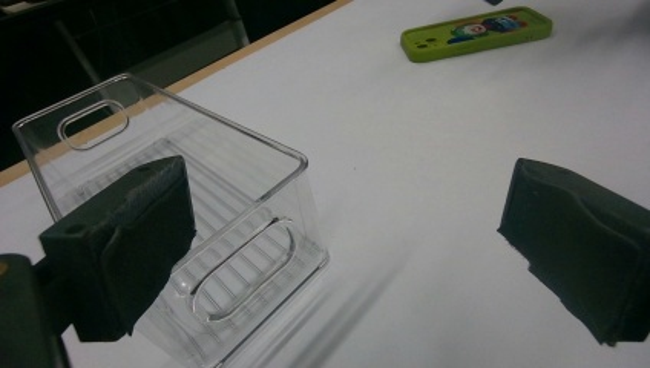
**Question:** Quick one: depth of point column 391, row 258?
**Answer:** About 0.192 metres

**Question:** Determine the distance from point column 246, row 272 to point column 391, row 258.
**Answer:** About 0.086 metres

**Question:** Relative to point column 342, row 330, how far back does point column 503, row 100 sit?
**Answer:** About 0.120 metres

